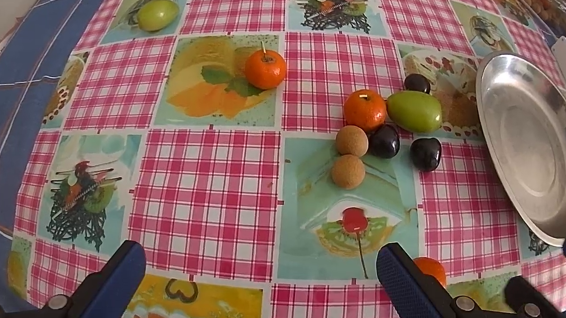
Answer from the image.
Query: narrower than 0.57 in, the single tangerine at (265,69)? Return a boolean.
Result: false
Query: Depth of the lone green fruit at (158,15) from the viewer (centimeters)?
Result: approximately 27.1 cm
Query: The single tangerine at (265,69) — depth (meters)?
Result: approximately 0.223 m
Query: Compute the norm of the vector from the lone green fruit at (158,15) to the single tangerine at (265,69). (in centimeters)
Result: approximately 15.8 cm
